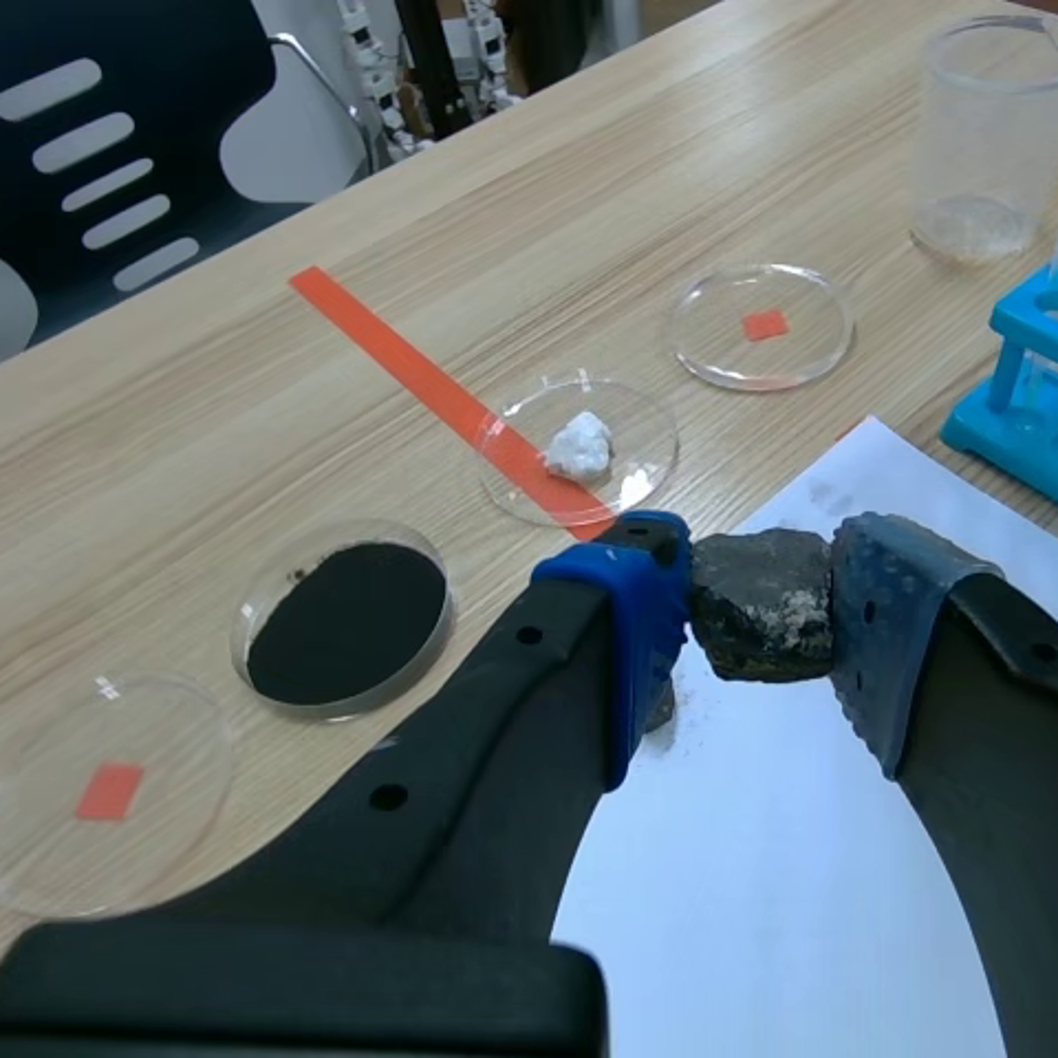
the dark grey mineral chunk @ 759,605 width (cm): 2.3
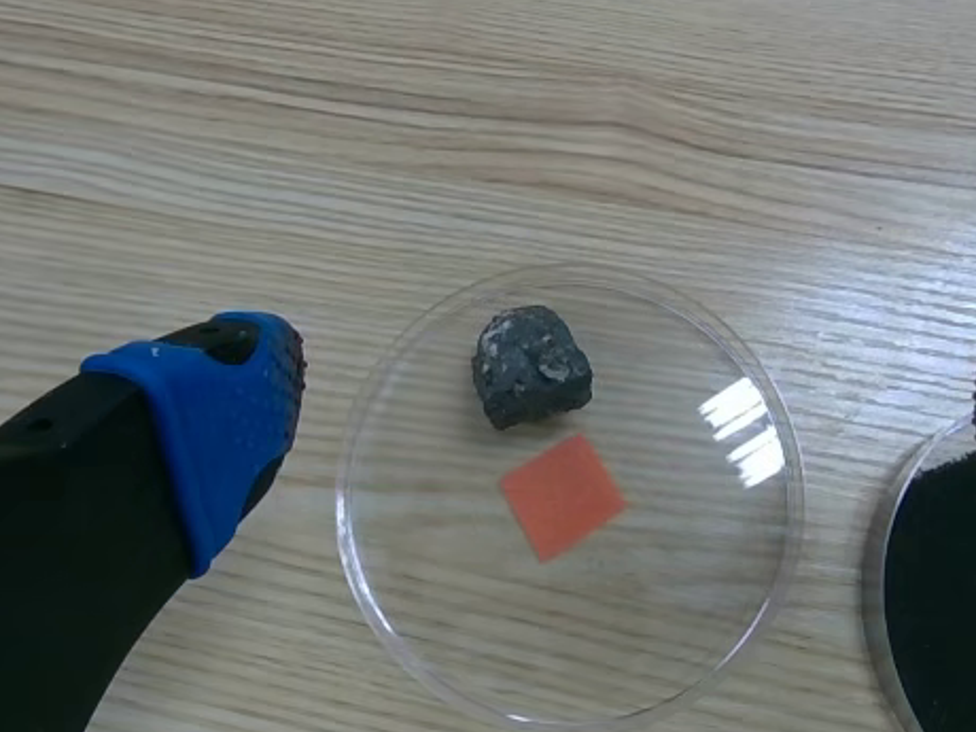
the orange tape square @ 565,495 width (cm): 2.0
